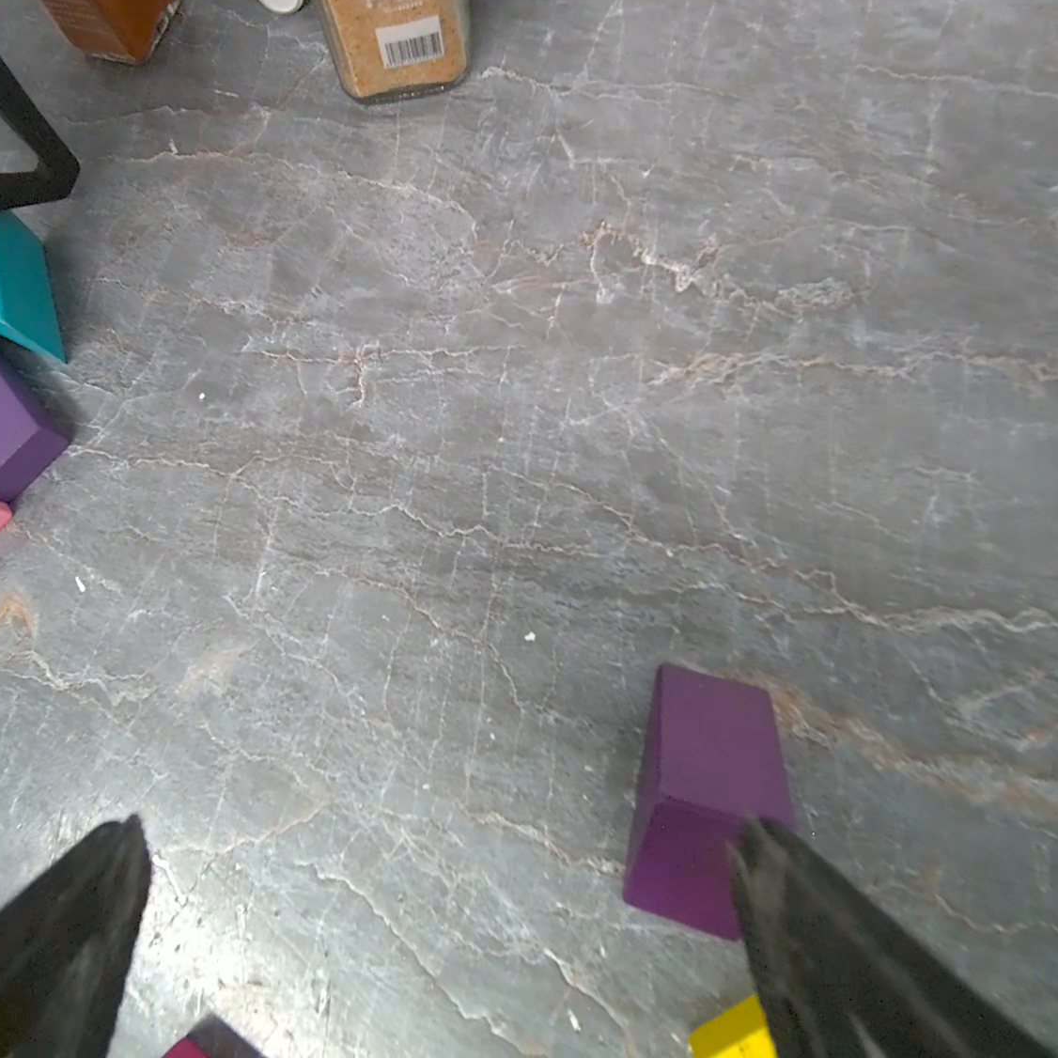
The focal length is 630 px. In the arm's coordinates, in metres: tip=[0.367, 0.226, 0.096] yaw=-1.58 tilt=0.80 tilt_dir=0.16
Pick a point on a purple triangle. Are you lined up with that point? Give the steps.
Purple triangle: pixel (708, 779)
Where the gripper would land if it went straight down: (494, 790)
Gap right in the picture ≈ 0.052 m
Gap up in the picture ≈ 0.005 m
Picture right, in the arm's axes = (cos(yaw), sin(yaw)) = (cos(-1.58), sin(-1.58)) = (-0.009, -1.000)
Picture up, in the arm's axes = (-sin(yaw), cos(yaw)) = (1.000, -0.009)
Move = gap right × picture right + gap up × picture up = 0.052 × (-0.009, -1.000) + 0.005 × (1.000, -0.009) = (0.005, -0.052) m
Target = tip + move = (0.367, 0.226) + (0.005, -0.052) = (0.372, 0.174) m
Distance to move = √(0.005² + (-0.052)²) = 0.052 m
Lined up (within 0.02 m)? 0.052 ≥ 0.02, so no
